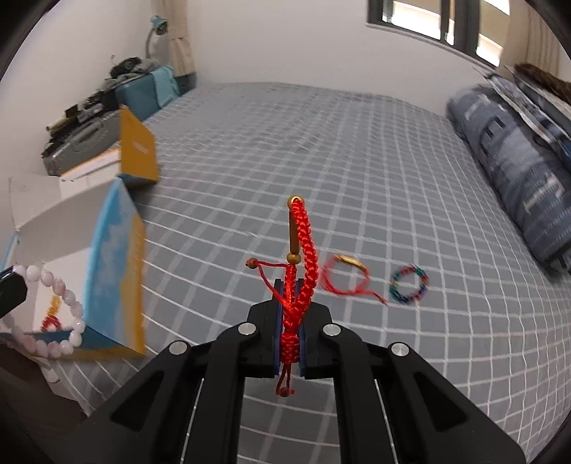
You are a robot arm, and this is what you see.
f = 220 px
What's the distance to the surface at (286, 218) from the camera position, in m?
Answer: The depth is 0.371 meters.
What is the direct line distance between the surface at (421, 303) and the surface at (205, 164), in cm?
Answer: Straight line: 54.2 centimeters.
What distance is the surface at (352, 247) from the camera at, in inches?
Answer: Approximately 12.9 inches.
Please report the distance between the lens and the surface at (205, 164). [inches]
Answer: Approximately 19.9 inches.
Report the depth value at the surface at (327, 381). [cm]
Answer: Depth: 19.6 centimeters.
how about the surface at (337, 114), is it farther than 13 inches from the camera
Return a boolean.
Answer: true
